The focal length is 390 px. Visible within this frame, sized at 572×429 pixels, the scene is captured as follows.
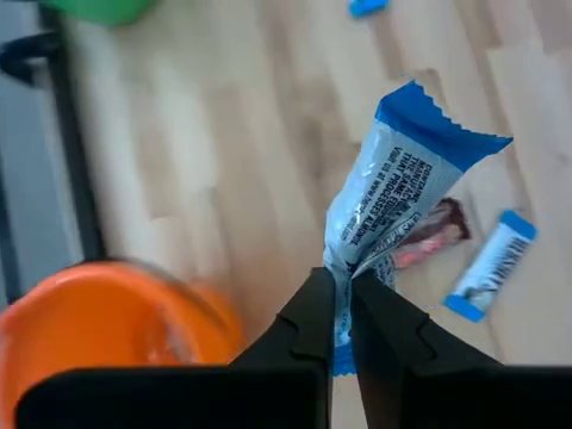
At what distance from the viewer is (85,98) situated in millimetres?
428

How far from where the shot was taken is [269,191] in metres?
0.370

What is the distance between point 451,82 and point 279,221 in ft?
0.645

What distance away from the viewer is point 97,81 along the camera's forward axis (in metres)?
0.425

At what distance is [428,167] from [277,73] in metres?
0.315

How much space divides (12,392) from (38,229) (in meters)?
1.392

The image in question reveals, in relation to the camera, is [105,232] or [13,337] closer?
[13,337]

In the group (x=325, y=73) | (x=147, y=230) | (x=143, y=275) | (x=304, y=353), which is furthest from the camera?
(x=147, y=230)

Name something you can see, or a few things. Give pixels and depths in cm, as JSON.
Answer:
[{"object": "blue-and-white candy bar", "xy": [400, 167], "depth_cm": 8.6}, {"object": "orange basket", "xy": [101, 340], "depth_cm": 34.6}]

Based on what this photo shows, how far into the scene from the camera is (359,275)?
97 mm

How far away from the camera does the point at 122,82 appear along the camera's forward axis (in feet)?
1.368

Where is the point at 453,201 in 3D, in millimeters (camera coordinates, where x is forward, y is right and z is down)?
(311, 138, -10)

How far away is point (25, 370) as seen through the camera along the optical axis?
28.9cm

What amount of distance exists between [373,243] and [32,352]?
0.300m

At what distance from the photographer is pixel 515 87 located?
31.6 cm

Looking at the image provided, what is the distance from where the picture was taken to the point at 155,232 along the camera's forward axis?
401mm

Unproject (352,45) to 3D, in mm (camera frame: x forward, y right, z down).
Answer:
(354, 61, -156)

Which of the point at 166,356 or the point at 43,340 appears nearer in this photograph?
the point at 43,340
